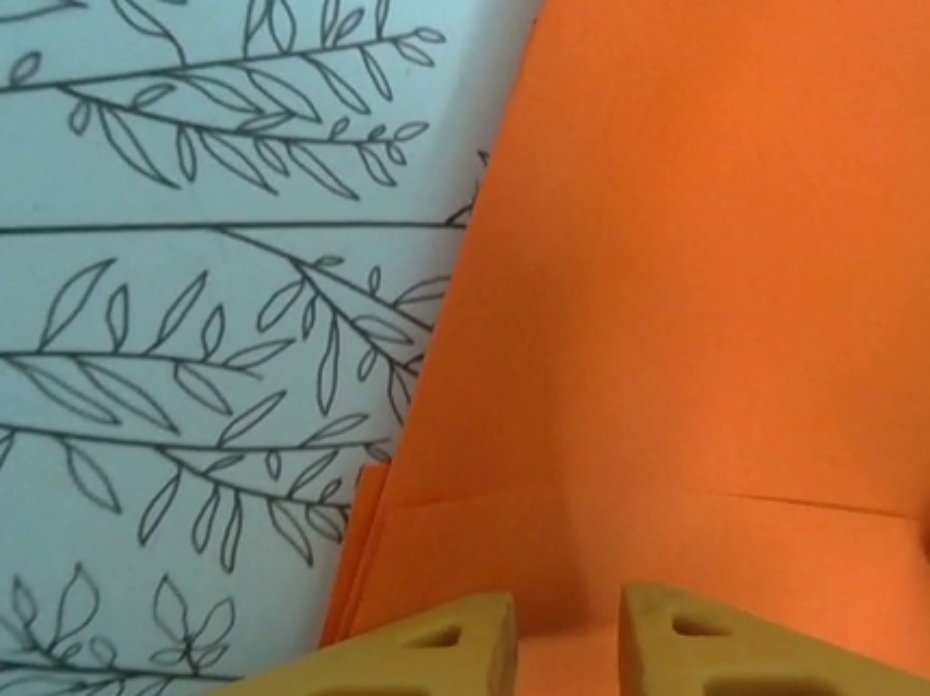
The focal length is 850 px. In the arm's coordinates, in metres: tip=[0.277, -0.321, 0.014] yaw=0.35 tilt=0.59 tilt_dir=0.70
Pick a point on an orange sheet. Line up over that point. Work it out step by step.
Orange sheet: pixel (809, 247)
Spot straight below the gripper: (566, 628)
Gap right in the picture ≈ 0.033 m
Gap up in the picture ≈ 0.039 m
Picture right, in the arm's axes = (cos(yaw), sin(yaw)) = (cos(0.35), sin(0.35)) = (0.939, 0.343)
Picture up, in the arm's axes = (-sin(yaw), cos(yaw)) = (-0.343, 0.939)
Move = gap right * picture right + gap up * picture up = 0.033 * (0.939, 0.343) + 0.039 * (-0.343, 0.939) = (0.018, 0.048) m
Target = tip + move = (0.277, -0.321) + (0.018, 0.048) = (0.295, -0.273) m
Distance to move = sqrt(0.018^2 + 0.048^2) = 0.051 m
Lined up before the move (within 0.02 m)? 0.051 >= 0.02, so no
